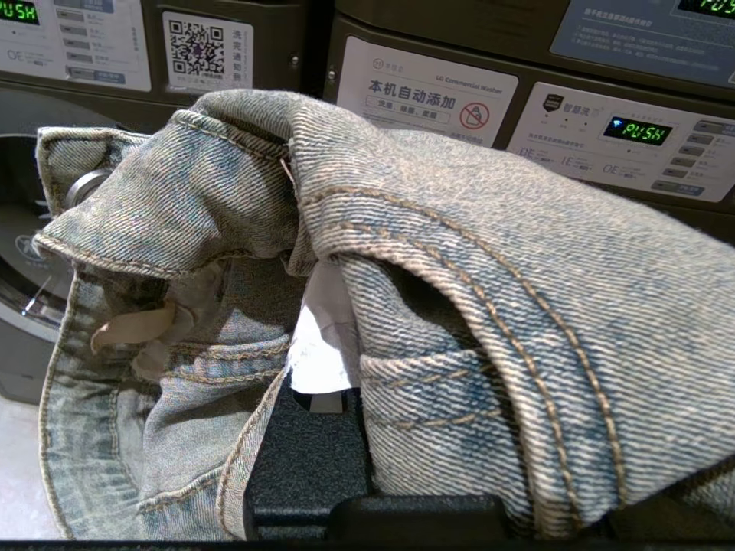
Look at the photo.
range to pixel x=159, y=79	57.5 centimetres
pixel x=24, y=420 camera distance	112.4 centimetres
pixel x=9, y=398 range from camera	113.0 centimetres
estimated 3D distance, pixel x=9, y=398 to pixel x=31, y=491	24.0 centimetres
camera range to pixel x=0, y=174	68.4 centimetres
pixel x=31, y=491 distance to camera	102.4 centimetres
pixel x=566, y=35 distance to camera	50.5 centimetres
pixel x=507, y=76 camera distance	54.0 centimetres
